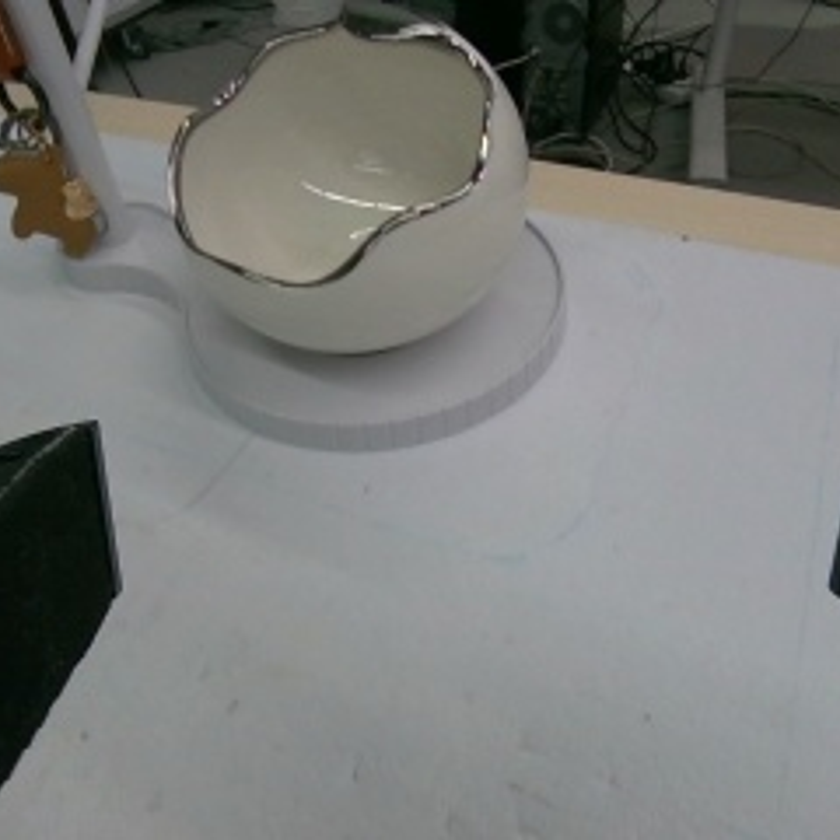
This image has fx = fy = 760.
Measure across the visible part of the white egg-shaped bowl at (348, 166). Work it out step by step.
Physical span ≈ 13.0 cm
Edge pixels: (173, 189), (523, 189)
Span in pixels = 523 - 173 = 350 px
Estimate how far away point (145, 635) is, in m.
0.246
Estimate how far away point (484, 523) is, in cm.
26.3
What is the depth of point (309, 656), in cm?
23.6
